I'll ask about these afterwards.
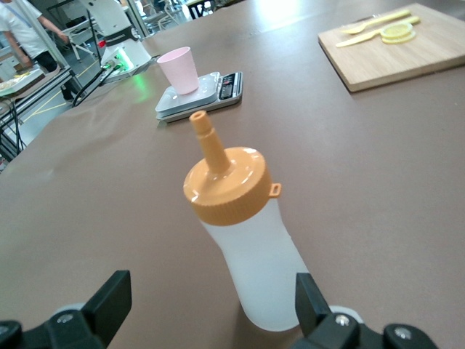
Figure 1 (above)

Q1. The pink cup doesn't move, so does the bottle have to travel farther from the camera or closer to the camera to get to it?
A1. Farther

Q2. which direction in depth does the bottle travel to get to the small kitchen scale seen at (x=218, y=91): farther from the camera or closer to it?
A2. Farther

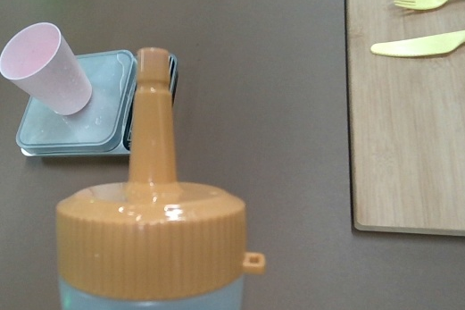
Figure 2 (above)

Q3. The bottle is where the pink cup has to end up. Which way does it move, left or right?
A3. Right

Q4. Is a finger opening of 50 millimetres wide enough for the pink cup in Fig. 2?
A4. No

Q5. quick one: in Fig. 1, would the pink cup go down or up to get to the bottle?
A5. Down

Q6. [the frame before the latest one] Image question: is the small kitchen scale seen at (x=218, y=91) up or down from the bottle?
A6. Up

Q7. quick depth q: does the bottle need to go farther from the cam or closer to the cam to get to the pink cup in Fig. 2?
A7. Farther

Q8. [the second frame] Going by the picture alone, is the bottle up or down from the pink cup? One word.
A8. Down

